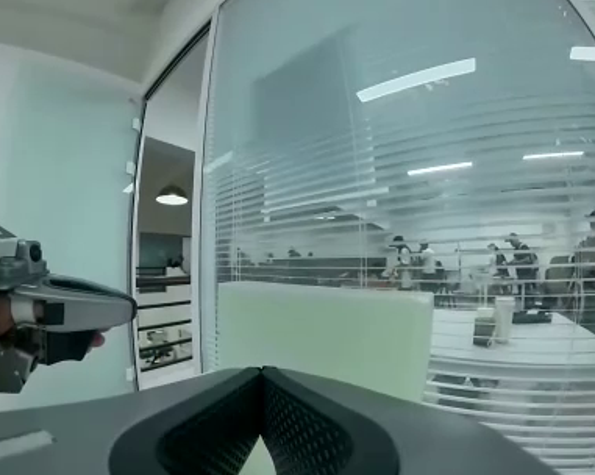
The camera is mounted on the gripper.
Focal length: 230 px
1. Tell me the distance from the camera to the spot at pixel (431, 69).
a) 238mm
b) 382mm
b)
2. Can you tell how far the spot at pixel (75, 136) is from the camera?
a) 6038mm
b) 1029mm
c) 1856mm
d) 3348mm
b)
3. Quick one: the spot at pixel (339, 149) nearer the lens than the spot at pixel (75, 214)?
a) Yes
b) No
a)
